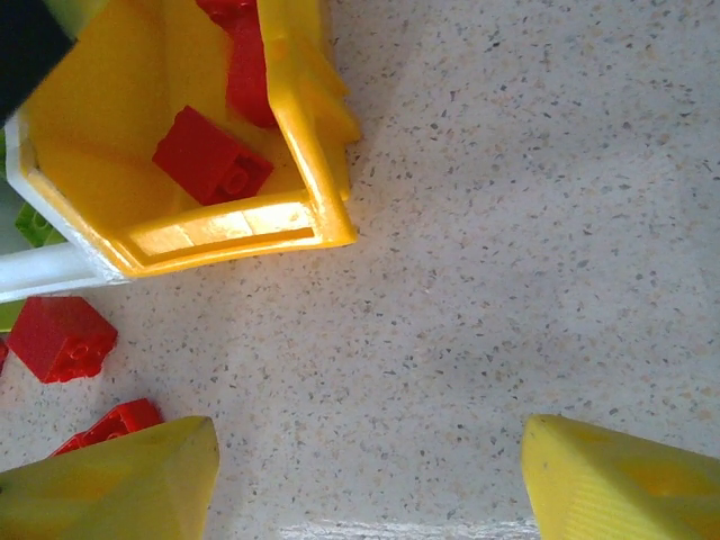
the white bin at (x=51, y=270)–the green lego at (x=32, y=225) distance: 2.9 inches.
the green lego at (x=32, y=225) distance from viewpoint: 10.6 inches.
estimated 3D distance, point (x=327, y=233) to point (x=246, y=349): 3.4 inches.
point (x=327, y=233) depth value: 7.0 inches.
